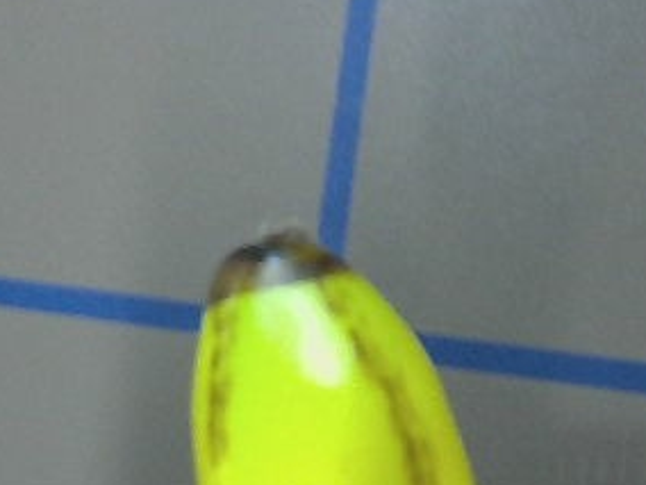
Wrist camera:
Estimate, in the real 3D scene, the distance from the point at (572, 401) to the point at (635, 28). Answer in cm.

About 13.1 cm, straight-line.

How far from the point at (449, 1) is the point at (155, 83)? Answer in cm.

That's roughly 11.1 cm.

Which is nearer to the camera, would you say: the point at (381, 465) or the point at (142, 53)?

The point at (381, 465) sits closer.

